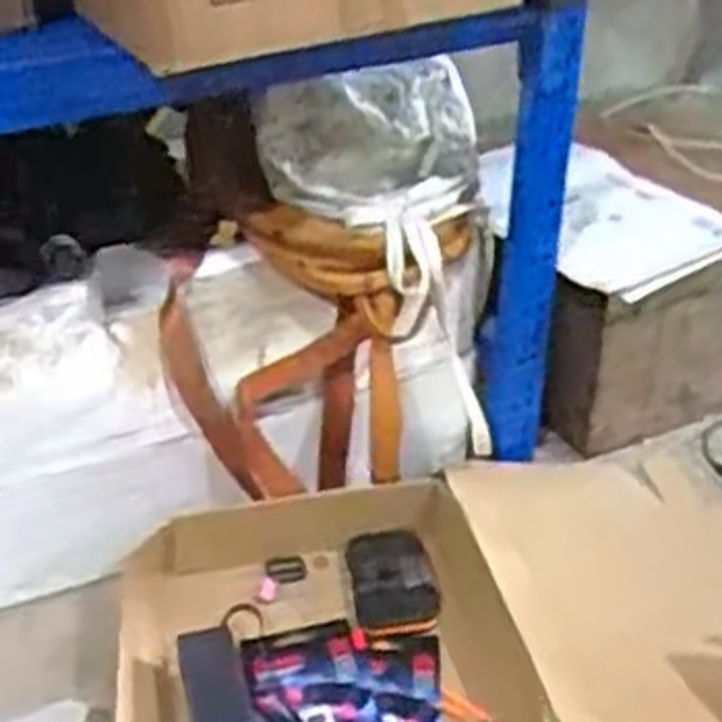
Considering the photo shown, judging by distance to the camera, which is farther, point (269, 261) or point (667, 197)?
point (667, 197)

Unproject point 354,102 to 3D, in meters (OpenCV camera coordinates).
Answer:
(-0.006, -0.239, 1.119)

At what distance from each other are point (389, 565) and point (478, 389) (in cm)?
22.0

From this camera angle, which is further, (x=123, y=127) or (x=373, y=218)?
(x=123, y=127)

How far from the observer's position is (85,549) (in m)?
1.141

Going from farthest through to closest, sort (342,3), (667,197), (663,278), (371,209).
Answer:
(667,197) → (663,278) → (371,209) → (342,3)

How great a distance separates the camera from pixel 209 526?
1169 mm

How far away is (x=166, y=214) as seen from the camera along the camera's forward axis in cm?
137.6

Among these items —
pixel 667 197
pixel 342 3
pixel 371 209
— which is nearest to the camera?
pixel 342 3

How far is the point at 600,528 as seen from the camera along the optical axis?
1228 millimetres

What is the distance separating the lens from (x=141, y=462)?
43.97 inches

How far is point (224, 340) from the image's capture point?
3.682ft

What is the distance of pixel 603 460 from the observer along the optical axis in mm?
1309

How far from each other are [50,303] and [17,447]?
0.129 meters

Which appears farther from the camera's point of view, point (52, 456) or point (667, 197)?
point (667, 197)

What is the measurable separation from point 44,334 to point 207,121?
0.307 metres

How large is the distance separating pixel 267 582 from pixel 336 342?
0.791 ft

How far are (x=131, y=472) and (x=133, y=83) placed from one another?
0.380m

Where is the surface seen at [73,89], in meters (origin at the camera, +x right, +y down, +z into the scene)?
(-0.211, -0.199, 0.886)

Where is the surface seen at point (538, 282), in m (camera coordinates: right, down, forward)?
(0.178, -0.079, 1.225)

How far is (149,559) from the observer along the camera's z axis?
117.9 cm

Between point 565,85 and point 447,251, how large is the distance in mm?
186

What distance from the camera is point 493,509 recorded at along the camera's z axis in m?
1.214
